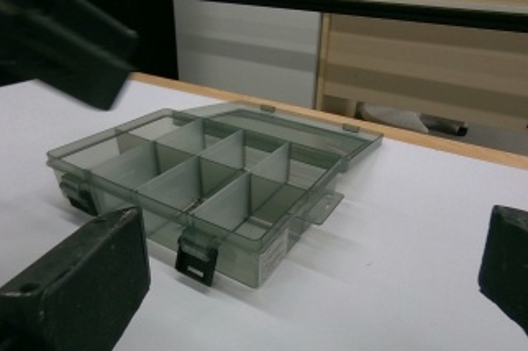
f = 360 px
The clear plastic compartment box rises 4.3 centimetres from the table.
